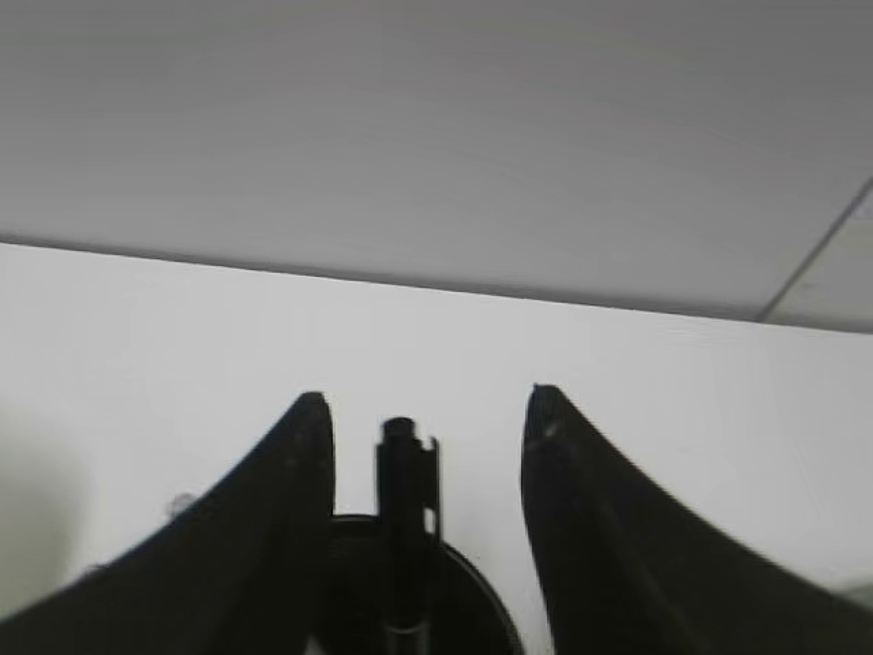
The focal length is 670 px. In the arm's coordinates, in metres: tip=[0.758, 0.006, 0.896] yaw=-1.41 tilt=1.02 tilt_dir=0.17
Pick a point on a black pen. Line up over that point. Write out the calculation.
Black pen: pixel (405, 519)
Where the gripper would land: (432, 490)
Gap right in the image ≈ -0.006 m
Gap up in the image ≈ -0.004 m
Image right, in the arm's axes = (cos(yaw), sin(yaw)) = (cos(-1.41), sin(-1.41)) = (0.160, -0.987)
Image up, in the arm's axes = (-sin(yaw), cos(yaw)) = (0.987, 0.160)
Move = gap right · image right + gap up · image up = -0.006 · (0.160, -0.987) + (-0.004) · (0.987, 0.160) = (-0.005, 0.005) m
Goal = tip + move = (0.758, 0.006) + (-0.005, 0.005) = (0.753, 0.011) m
Distance to move = √((-0.005)² + 0.005²) = 0.007 m
Lined up already (within 0.02 m)? 0.007 < 0.02, so yes
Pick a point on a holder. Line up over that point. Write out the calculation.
Holder: pixel (480, 601)
Where the gripper would land: (432, 490)
Gap right in the image ≈ 0.010 m
Gap up in the image ≈ -0.018 m
Image right, in the arm's axes = (cos(yaw), sin(yaw)) = (cos(-1.41), sin(-1.41)) = (0.160, -0.987)
Image up, in the arm's axes = (-sin(yaw), cos(yaw)) = (0.987, 0.160)
Move = gap right · image right + gap up · image up = 0.010 · (0.160, -0.987) + (-0.018) · (0.987, 0.160) = (-0.016, -0.013) m
Goal = tip + move = (0.758, 0.006) + (-0.016, -0.013) = (0.742, -0.007) m
Distance to move = √((-0.016)² + (-0.013)²) = 0.021 m
Lined up already (within 0.02 m)? 0.021 ≥ 0.02, so no
